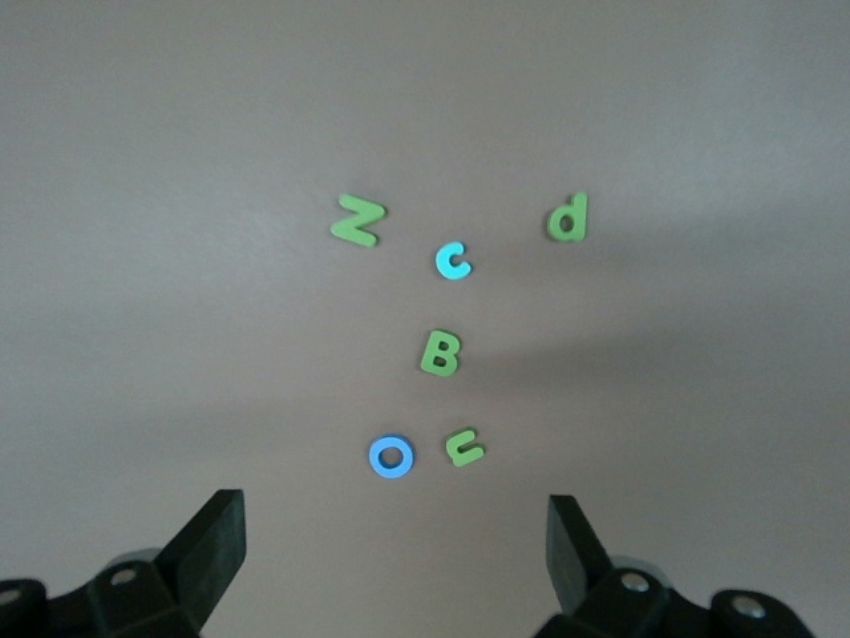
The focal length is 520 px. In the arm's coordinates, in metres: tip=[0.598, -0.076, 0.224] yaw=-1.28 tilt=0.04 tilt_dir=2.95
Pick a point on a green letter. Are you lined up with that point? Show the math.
Green letter: at (444, 346)
Spot straight below the gripper: (420, 373)
Error right in the picture ≈ 0.017 m
Error up in the picture ≈ 0.020 m
Picture right, in the arm's axes = (cos(yaw), sin(yaw)) = (cos(-1.28), sin(-1.28)) = (0.287, -0.958)
Picture up, in the arm's axes = (-sin(yaw), cos(yaw)) = (0.958, 0.287)
Move = error right · picture right + error up · picture up = 0.017 · (0.287, -0.958) + 0.020 · (0.958, 0.287) = (0.024, -0.011) m
Target = tip + move = (0.598, -0.076) + (0.024, -0.011) = (0.622, -0.087) m
Distance to move = √(0.024² + (-0.011)²) = 0.026 m
Lined up (within 0.02 m)? 0.026 ≥ 0.02, so no
